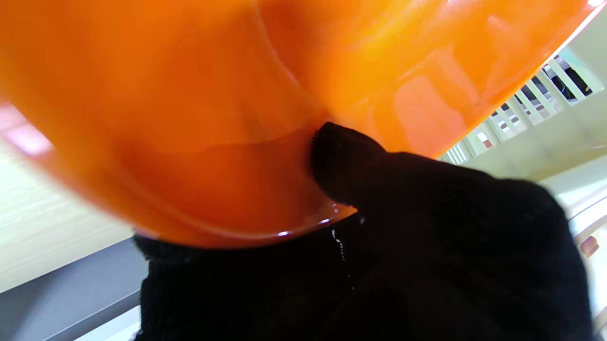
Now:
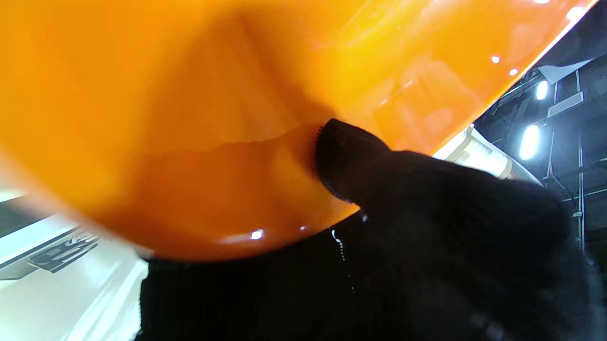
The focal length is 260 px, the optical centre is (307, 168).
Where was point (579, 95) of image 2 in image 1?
out of view
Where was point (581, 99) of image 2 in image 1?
out of view
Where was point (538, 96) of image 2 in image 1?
out of view
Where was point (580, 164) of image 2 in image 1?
out of view
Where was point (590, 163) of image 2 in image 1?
out of view
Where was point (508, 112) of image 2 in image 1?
out of view
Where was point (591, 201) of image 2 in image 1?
out of view
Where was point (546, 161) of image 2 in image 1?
out of view
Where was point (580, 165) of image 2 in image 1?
out of view
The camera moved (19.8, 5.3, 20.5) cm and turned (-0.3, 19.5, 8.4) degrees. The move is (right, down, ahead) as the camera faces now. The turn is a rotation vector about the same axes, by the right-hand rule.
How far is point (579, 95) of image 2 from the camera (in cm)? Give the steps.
Same point in image 1: out of view, so can't triangulate
Depth ~ 309.7 cm
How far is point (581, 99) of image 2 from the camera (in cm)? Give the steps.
Same point in image 1: out of view, so can't triangulate
Depth ~ 305.7 cm
